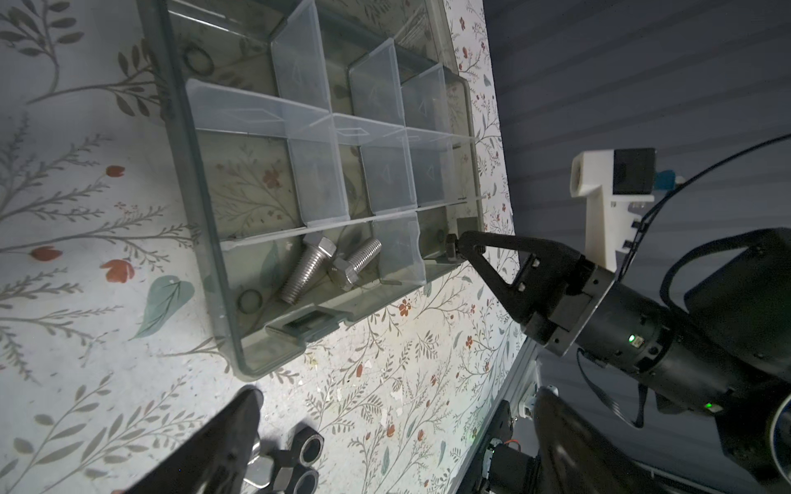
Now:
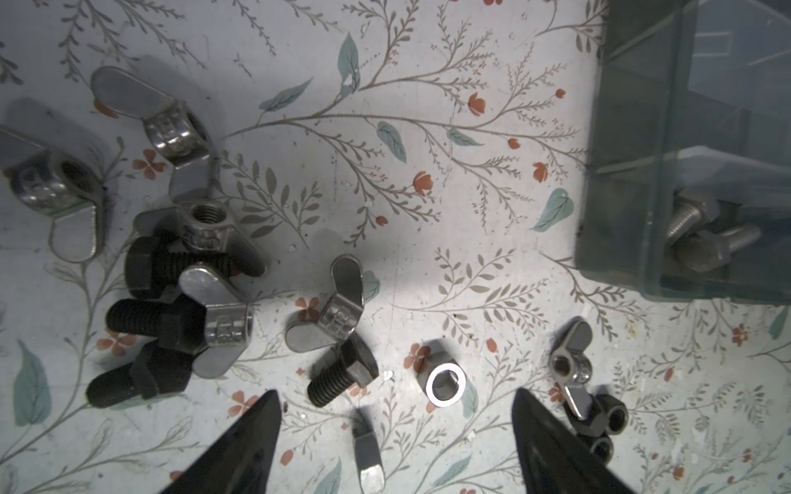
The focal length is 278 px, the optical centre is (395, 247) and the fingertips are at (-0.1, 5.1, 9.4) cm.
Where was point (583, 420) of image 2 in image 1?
[265, 487]
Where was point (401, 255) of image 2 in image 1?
out of view
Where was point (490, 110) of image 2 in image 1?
out of view
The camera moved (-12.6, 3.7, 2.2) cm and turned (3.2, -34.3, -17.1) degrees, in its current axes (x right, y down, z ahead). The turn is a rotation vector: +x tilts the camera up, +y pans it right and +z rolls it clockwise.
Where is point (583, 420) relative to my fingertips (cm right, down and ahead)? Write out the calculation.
Same point in image 1: (265, 487)
Lens distortion: small
Corrected for the turn = (265, 487) rotated by (-3.2, 34.3, 17.1) degrees = (377, 456)
Shift in x = 377 − 583 = -206 px
Pixels from centre = 377 − 395 = -18 px
Depth = (focal length × move right − pixels from centre × move ahead) ÷ shift = (278 × (-12.6) − (-18) × 2.2) ÷ (-206) = (-3502.8 − (-39.6)) ÷ (-206) = -3463.2 ÷ (-206) = 16.8 cm
Right of the camera ≈ 11.4 cm
Down from the camera ≈ 9.8 cm
From the fingertips = (right, down, depth) − fingertips = (11.4, 9.8, 16.8) − (-0.1, 5.1, 9.4) = (11.5, 4.7, 7.4) cm
Between the fingers? no
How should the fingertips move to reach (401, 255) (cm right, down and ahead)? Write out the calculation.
Same point in image 1: out of view, so can't triangulate
Depth ≈ 15.5 cm
Right of the camera = (x − centre x) × depth ÷ focal length = (401 − 395) × 15.5 ÷ 278 = 0.3 cm
Down from the camera = (y − centre y) × depth ÷ focal length = (255 − 247) × 15.5 ÷ 278 = 0.4 cm
From the fingertips = (right, down, depth) − fingertips = (0.3, 0.4, 15.5) − (-0.1, 5.1, 9.4) = (0.4, -4.7, 6.1) cm
Between the fingers? no
